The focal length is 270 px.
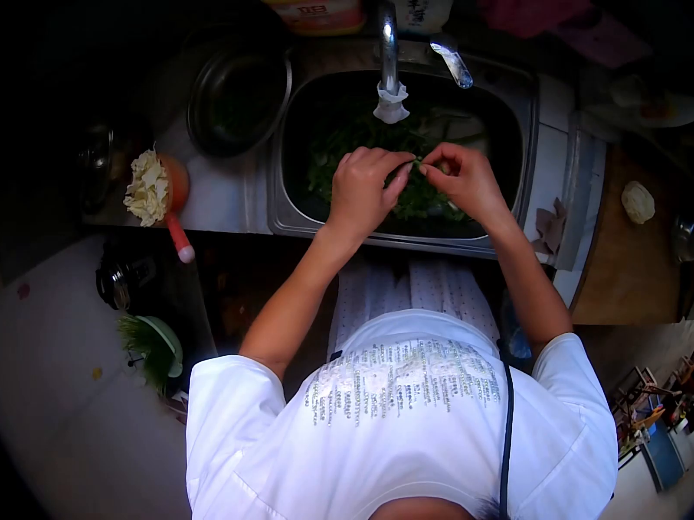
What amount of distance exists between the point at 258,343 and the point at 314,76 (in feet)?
1.561

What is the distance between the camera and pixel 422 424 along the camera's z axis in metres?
0.196

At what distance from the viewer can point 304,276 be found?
0.322 meters

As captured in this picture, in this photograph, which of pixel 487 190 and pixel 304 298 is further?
pixel 304 298

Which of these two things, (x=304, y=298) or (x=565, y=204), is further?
(x=565, y=204)

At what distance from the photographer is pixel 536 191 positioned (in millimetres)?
425

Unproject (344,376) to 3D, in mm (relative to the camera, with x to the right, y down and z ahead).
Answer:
(-4, 119, 254)

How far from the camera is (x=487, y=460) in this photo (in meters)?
0.143

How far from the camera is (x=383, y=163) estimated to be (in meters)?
0.287

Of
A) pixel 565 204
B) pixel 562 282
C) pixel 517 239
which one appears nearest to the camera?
pixel 517 239

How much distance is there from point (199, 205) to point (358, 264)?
0.445m

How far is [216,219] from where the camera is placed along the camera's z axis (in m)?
0.573

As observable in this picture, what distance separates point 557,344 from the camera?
253 millimetres

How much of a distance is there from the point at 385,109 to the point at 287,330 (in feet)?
0.942

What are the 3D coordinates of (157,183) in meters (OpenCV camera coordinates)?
(-0.410, -0.162, 0.451)

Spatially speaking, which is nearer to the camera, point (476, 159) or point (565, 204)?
point (476, 159)

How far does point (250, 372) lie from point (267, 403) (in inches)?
1.80

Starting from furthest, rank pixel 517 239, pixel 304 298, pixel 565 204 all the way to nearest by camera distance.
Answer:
pixel 565 204 > pixel 304 298 > pixel 517 239

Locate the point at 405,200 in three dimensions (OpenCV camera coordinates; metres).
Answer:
(0.127, -0.133, 0.572)

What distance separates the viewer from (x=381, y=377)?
0.831ft

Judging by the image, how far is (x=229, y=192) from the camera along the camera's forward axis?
21.77 inches

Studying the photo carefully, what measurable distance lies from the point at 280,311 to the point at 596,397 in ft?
1.250

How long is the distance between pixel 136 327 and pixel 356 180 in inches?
45.76
